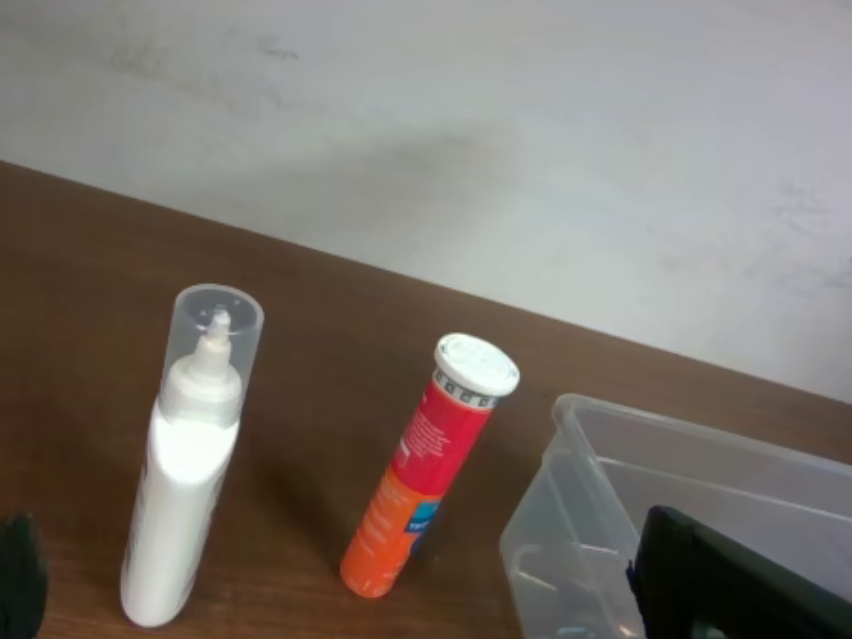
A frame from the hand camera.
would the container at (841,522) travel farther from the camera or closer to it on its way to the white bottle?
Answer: closer
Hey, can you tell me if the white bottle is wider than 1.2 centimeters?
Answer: Yes
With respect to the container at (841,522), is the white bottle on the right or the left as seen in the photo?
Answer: left
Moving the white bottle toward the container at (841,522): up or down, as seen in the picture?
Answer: down
